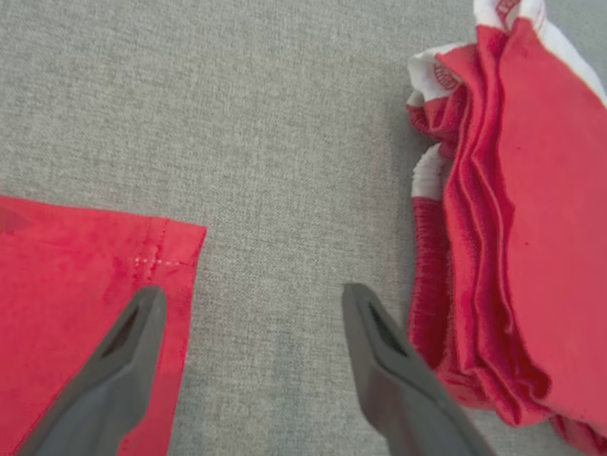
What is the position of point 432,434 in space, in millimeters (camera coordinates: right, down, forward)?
(20, 32, 71)

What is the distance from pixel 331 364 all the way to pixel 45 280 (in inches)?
3.89

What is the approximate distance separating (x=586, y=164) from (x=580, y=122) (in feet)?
0.05

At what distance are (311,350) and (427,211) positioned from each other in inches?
2.89

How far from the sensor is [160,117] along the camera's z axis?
0.16 meters

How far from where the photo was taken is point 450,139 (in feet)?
0.58

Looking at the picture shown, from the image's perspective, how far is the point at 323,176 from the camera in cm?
17.9

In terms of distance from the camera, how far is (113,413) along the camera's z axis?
0.07 m

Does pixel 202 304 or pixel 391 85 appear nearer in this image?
pixel 202 304

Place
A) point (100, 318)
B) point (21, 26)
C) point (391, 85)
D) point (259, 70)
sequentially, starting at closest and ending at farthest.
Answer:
point (100, 318), point (21, 26), point (259, 70), point (391, 85)

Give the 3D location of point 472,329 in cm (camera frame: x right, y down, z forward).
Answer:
(5.2, 3.2, 14.6)

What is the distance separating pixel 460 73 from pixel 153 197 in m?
0.11

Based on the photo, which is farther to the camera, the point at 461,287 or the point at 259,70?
the point at 259,70

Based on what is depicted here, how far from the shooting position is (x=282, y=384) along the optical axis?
5.85 inches

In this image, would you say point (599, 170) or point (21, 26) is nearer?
point (21, 26)

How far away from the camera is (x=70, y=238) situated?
12.5cm

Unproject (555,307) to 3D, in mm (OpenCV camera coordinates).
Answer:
(75, 24, 143)

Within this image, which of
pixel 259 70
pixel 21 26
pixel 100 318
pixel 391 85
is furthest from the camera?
pixel 391 85

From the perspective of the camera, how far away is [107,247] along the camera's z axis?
128 mm

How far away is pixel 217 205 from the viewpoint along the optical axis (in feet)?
0.51

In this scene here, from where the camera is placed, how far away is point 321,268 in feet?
0.55

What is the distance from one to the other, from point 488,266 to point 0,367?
0.15 metres

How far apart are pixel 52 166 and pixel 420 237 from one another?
0.14 m
